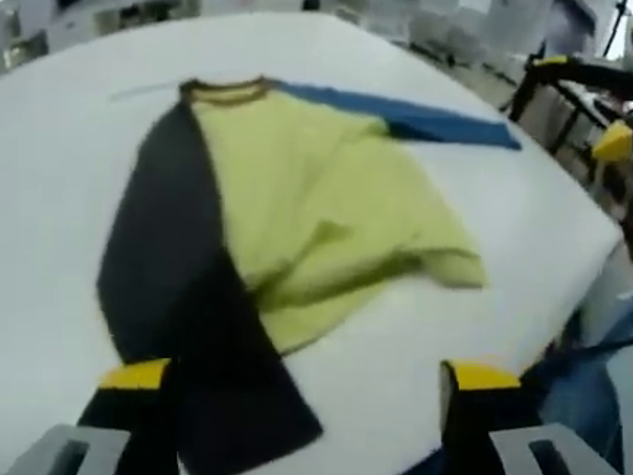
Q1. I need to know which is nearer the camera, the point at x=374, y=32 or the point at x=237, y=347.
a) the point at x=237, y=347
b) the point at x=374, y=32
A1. a)

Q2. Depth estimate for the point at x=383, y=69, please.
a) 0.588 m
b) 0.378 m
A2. a)

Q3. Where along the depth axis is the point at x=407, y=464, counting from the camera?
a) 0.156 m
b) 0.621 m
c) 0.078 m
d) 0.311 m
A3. a)

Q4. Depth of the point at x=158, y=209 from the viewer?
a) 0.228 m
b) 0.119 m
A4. a)

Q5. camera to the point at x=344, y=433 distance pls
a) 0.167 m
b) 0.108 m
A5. a)

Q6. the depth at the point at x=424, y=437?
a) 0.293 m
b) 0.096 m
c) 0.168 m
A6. c)

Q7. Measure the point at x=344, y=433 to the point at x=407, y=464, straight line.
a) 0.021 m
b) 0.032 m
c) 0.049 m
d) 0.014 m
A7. c)

